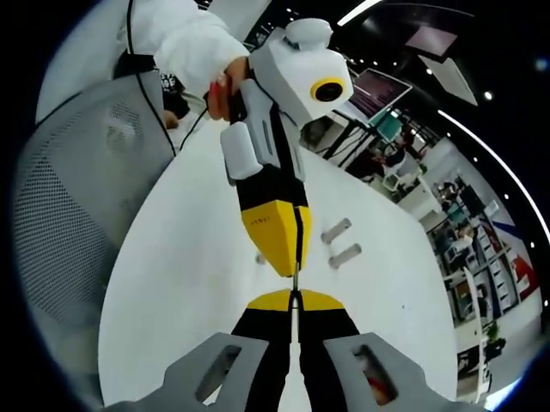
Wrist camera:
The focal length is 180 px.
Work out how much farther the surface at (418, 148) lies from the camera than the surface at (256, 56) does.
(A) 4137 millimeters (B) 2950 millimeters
A
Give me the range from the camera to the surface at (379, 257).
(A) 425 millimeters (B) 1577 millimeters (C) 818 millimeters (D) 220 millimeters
A
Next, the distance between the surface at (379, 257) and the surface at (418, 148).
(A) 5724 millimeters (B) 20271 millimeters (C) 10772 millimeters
A
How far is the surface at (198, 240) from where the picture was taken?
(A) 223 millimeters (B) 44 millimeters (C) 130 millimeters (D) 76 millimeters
A
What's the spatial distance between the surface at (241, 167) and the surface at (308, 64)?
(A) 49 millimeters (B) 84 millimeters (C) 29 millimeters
B
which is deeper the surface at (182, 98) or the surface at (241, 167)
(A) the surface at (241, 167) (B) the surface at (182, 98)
B
